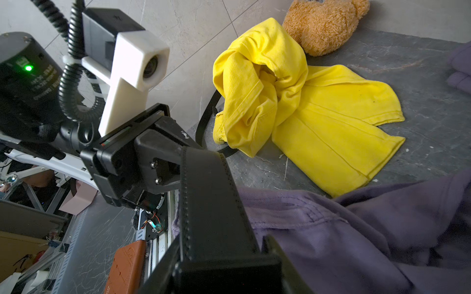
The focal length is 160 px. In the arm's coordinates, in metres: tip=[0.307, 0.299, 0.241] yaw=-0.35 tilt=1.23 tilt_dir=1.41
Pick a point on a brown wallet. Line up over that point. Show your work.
Brown wallet: at (123, 281)
Going straight down, the gripper lands at: (228, 241)
Gap right in the picture ≈ -0.371 m
Gap up in the picture ≈ 0.007 m (measured in the arm's xy plane; from this camera angle, the point appears below the landing spot)
Picture right, in the arm's axes = (cos(yaw), sin(yaw)) = (cos(-0.35), sin(-0.35)) = (0.939, -0.343)
Picture up, in the arm's axes = (-sin(yaw), cos(yaw)) = (0.343, 0.939)
Move = gap right × picture right + gap up × picture up = -0.371 × (0.939, -0.343) + 0.007 × (0.343, 0.939) = (-0.346, 0.134) m
Goal = tip + move = (0.307, 0.299) + (-0.346, 0.134) = (-0.039, 0.433) m
Length of the move = √((-0.346)² + 0.134²) = 0.371 m
Lined up already (within 0.02 m)? 0.371 ≥ 0.02, so no
